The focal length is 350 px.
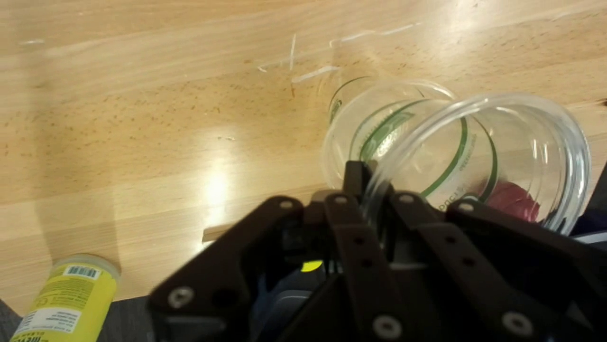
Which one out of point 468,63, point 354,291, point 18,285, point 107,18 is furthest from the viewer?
point 18,285

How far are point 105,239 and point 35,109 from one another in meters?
0.153

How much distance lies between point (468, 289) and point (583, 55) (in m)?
0.341

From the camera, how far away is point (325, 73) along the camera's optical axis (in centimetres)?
29.6

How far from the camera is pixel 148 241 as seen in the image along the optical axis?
0.382 meters

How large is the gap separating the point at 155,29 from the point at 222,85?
0.208 feet

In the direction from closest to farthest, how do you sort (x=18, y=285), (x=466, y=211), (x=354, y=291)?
(x=354, y=291) → (x=466, y=211) → (x=18, y=285)

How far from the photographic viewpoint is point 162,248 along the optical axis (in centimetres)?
39.0

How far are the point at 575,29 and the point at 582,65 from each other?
0.126 feet

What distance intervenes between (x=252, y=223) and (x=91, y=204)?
304 mm

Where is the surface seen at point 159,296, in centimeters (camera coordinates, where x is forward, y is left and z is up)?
(8.4, 3.6, -3.1)

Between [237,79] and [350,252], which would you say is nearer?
[350,252]

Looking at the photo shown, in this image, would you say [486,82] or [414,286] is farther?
[486,82]

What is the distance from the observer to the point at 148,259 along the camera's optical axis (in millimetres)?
397

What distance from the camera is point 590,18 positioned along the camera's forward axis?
0.296 meters

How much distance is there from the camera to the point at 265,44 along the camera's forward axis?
0.909 feet

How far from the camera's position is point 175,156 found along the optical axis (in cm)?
32.5

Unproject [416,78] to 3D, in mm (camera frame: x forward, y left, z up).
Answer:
(308, -98, 79)

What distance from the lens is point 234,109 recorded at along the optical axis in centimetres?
30.5

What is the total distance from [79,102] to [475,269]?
0.314 meters

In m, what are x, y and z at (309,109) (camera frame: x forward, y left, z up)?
(0.313, -0.003, 0.052)

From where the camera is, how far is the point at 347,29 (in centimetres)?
27.8
